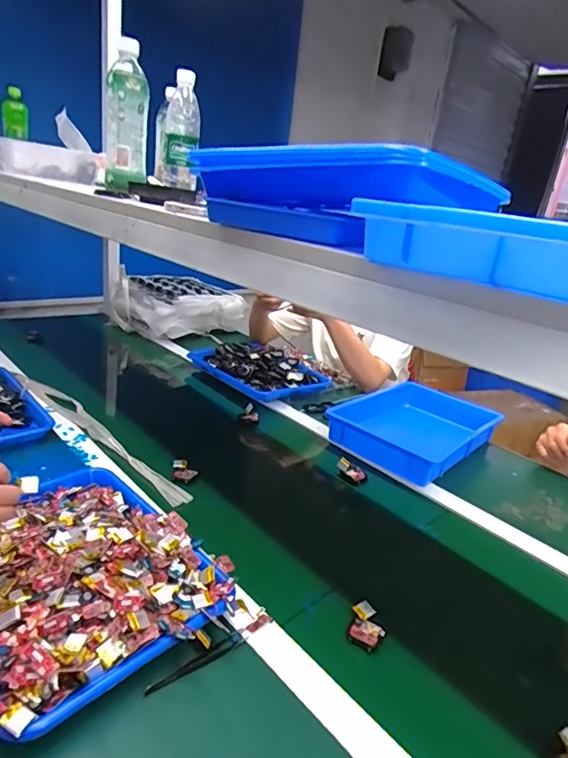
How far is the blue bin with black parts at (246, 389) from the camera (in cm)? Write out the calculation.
Edge pixels: (187, 356), (332, 385)
True size ~ 38.4 cm
Size in pixels = sqrt((332 - 187)**2 + (385 - 356)**2) = 148 px
Focal length ~ 490 px
Depth = focal length * true size / size in pixels = 490 * 38.4 / 148 = 127.1 cm
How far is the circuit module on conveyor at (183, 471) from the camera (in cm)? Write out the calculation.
Edge pixels: (171, 472), (198, 472)
True size ~ 4.5 cm
Size in pixels = 198 - 171 = 27 px
Depth = focal length * true size / size in pixels = 490 * 4.5 / 27 = 81.7 cm
